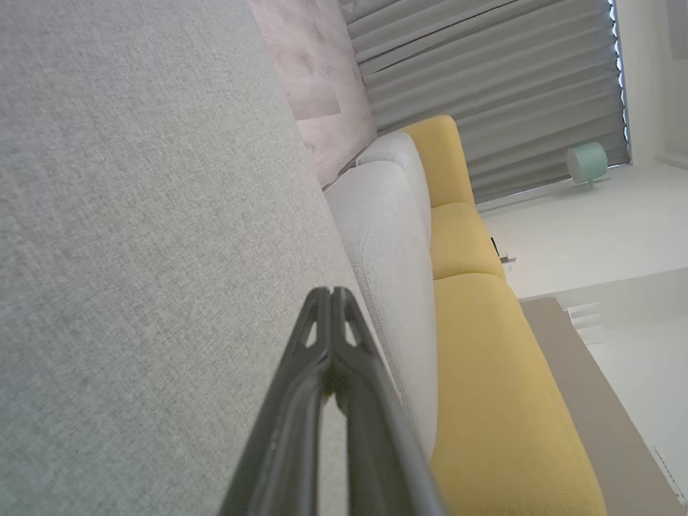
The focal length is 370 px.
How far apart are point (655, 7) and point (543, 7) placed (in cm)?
78.4

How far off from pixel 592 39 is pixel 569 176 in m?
1.08

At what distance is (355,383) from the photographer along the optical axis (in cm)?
7.1

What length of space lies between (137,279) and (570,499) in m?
0.93

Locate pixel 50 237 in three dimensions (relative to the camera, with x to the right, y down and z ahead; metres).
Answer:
(-0.096, -0.007, 0.115)

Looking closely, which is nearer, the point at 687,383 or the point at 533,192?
the point at 687,383

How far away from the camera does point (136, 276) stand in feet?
0.46

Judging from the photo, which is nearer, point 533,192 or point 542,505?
point 542,505

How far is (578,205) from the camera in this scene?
276.2 centimetres

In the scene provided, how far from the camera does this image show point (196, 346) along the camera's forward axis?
160mm

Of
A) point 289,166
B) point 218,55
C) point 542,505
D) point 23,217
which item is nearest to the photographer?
point 23,217

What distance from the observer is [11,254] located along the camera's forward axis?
0.340 feet

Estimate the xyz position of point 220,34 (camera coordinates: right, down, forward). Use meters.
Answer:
(-0.089, -0.162, 0.265)

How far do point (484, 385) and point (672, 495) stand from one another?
52.3cm

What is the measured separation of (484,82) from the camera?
3.19 metres

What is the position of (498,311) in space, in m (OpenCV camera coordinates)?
(0.567, 0.195, 1.374)

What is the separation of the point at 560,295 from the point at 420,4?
258.9 centimetres

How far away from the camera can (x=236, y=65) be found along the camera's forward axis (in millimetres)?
273

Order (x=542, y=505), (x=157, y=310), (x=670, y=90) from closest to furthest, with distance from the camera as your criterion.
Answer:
(x=157, y=310) → (x=542, y=505) → (x=670, y=90)

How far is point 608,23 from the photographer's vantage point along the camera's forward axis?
2897 mm

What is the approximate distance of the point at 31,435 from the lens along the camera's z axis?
0.10 meters

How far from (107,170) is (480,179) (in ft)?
12.12

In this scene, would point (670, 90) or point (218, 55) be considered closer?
point (218, 55)
